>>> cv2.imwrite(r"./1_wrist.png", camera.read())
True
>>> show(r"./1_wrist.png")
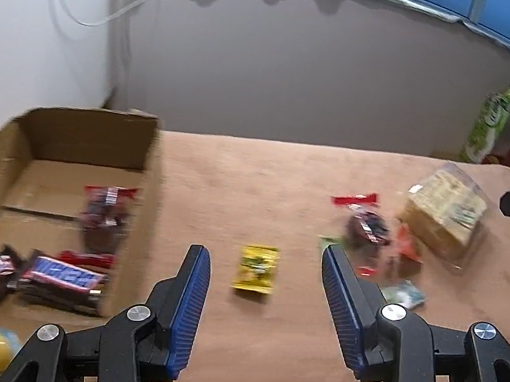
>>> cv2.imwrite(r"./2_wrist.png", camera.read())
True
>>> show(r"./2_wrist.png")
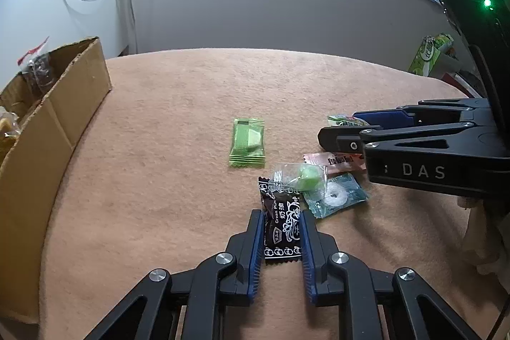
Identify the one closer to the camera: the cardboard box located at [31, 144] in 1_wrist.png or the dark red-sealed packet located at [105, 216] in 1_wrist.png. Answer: the dark red-sealed packet
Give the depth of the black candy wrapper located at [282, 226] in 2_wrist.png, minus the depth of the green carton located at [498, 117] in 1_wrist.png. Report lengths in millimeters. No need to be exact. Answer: -673 millimeters
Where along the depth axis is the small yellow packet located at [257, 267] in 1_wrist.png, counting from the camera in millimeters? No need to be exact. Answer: 231 millimeters
